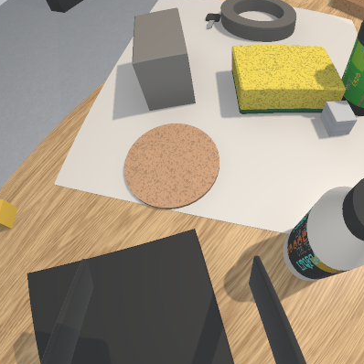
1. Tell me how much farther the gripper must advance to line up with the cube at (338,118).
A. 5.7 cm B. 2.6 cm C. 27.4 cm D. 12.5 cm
D.
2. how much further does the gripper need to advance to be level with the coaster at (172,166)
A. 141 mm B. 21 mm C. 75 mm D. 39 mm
A.
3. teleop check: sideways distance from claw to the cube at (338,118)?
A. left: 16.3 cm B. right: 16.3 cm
B.
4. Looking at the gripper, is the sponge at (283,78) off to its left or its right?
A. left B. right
B.
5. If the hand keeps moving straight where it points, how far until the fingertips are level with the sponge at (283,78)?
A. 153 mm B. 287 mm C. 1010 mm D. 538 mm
A.
